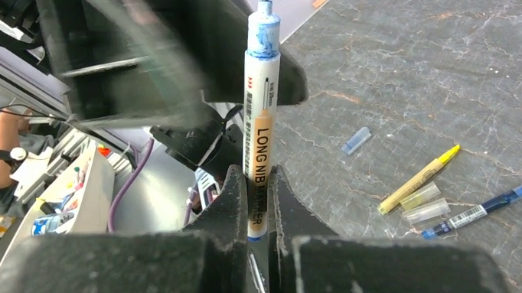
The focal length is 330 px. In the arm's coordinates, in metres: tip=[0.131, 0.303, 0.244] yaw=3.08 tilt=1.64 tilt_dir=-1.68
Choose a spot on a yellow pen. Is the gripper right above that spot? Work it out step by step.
Yellow pen: pixel (419, 179)
Where the gripper would land: (259, 172)
Offset right in the picture ≈ 0.037 m
Offset up in the picture ≈ 0.112 m (measured in the arm's xy plane; from this camera angle, the point appears below the landing spot)
Picture right, in the arm's axes = (cos(yaw), sin(yaw)) = (cos(3.08), sin(3.08)) = (-0.998, 0.062)
Picture up, in the arm's axes = (-sin(yaw), cos(yaw)) = (-0.062, -0.998)
Move = offset right × picture right + offset up × picture up = 0.037 × (-0.998, 0.062) + 0.112 × (-0.062, -0.998) = (-0.044, -0.109) m
Target = tip + move = (0.131, 0.303) + (-0.044, -0.109) = (0.087, 0.194) m
Length of the move = √((-0.044)² + (-0.109)²) = 0.118 m
Lined up (within 0.02 m)? 0.118 ≥ 0.02, so no
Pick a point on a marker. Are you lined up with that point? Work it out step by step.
Marker: pixel (500, 202)
Where the gripper would land: (259, 172)
Offset right in the picture ≈ 0.092 m
Offset up in the picture ≈ 0.065 m (measured in the arm's xy plane; from this camera angle, the point appears below the landing spot)
Picture right, in the arm's axes = (cos(yaw), sin(yaw)) = (cos(3.08), sin(3.08)) = (-0.998, 0.062)
Picture up, in the arm's axes = (-sin(yaw), cos(yaw)) = (-0.062, -0.998)
Move = offset right × picture right + offset up × picture up = 0.092 × (-0.998, 0.062) + 0.065 × (-0.062, -0.998) = (-0.096, -0.059) m
Target = tip + move = (0.131, 0.303) + (-0.096, -0.059) = (0.035, 0.244) m
Length of the move = √((-0.096)² + (-0.059)²) = 0.113 m
Lined up (within 0.02 m)? 0.113 ≥ 0.02, so no
